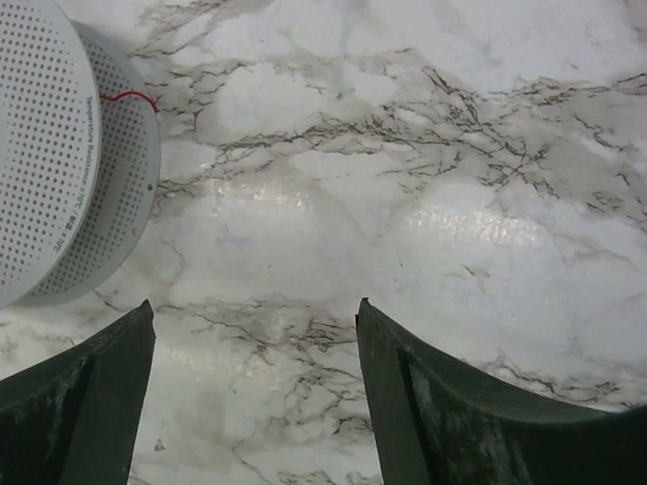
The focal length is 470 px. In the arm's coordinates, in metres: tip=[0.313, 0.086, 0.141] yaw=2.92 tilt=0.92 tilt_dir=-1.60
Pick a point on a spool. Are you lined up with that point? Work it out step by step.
Spool: at (24, 176)
Where the gripper would land, going straight down: (317, 295)
Offset right in the picture ≈ -0.143 m
Offset up in the picture ≈ 0.066 m
Picture right, in the arm's axes = (cos(yaw), sin(yaw)) = (cos(2.92), sin(2.92)) = (-0.976, 0.220)
Picture up, in the arm's axes = (-sin(yaw), cos(yaw)) = (-0.220, -0.976)
Move = offset right × picture right + offset up × picture up = -0.143 × (-0.976, 0.220) + 0.066 × (-0.220, -0.976) = (0.125, -0.096) m
Target = tip + move = (0.313, 0.086) + (0.125, -0.096) = (0.438, -0.010) m
Length of the move = √(0.125² + (-0.096)²) = 0.158 m
Lined up (within 0.02 m)? 0.158 ≥ 0.02, so no
